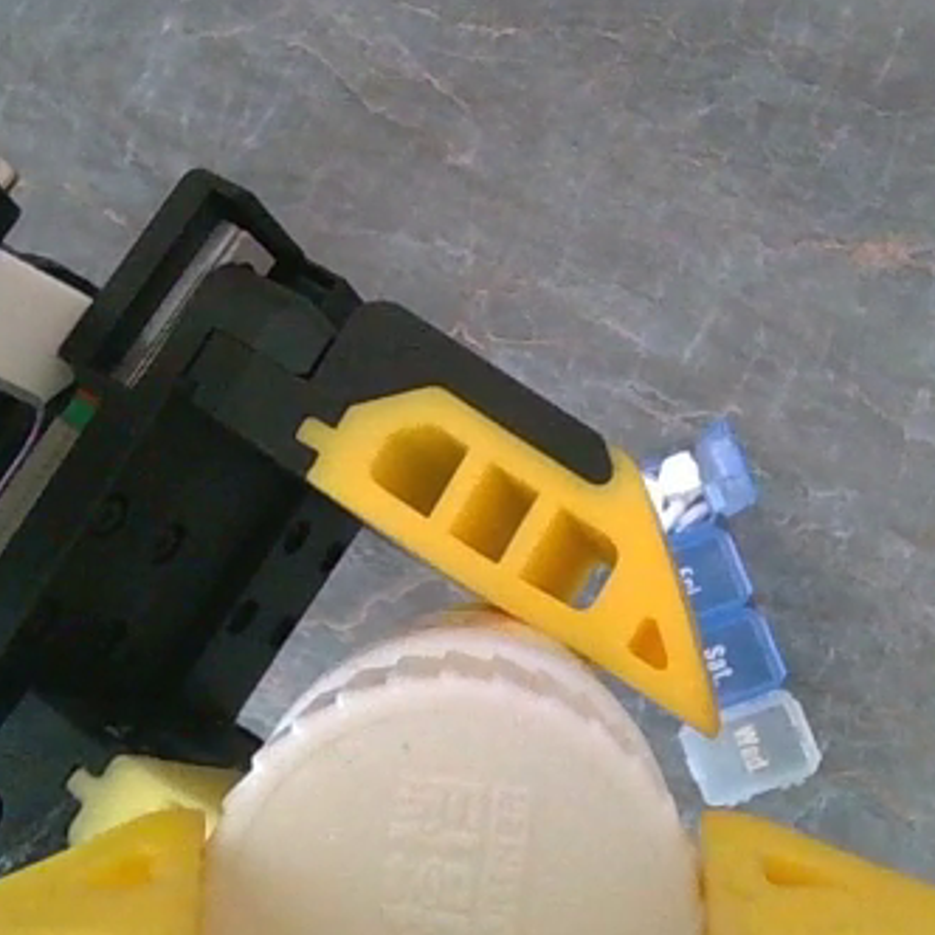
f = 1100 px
**If this photo were rotated 360 degrees, which side would the pill box at 730,637 be on, left or right?**
right

**If you stood in front of the camera looking at it, would the pill box at 730,637 be on your left?**
yes

